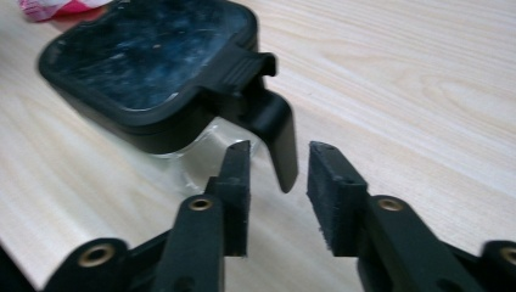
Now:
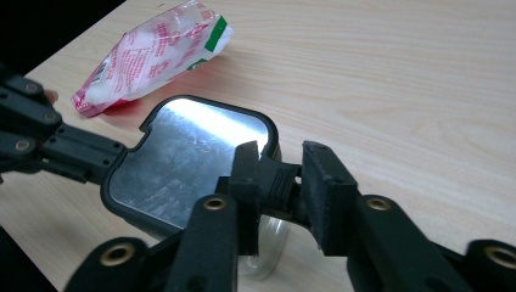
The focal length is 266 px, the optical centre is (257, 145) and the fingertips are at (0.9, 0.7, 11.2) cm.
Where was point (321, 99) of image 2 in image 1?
[305, 38]
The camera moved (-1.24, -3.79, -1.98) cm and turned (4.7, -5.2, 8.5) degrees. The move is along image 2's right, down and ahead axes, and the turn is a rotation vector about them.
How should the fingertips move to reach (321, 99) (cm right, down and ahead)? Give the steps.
Match in image 1: (305, 38)
Lens distortion: small
Corrected for the turn = (305, 38) rotated by (-4.7, 5.2, -8.5) degrees = (314, 53)
Disparity in y = 53 - 99 = -46 px
Pixels from centre = 53 - 145 = -92 px
Depth = (focal length × move down - pixels from centre × move ahead) / disparity = (266 × (-3.79) - (-92) × (-1.98)) / (-46) = (-1008.14 - 182.16) / (-46) = -1190.3 / (-46) = 25.9 cm
Right of the camera = (x - centre x) × depth / focal length = (321 - 257) × 25.9 / 266 = 6.2 cm
Down from the camera = (y - centre y) × depth / focal length = (99 - 145) × 25.9 / 266 = -4.5 cm
Offset = (right, down, depth) - fingertips = (6.2, -4.5, 25.9) - (0.9, 0.7, 11.2) = (5.3, -5.2, 14.7) cm
If I closed now, would that point be between the fingertips? no
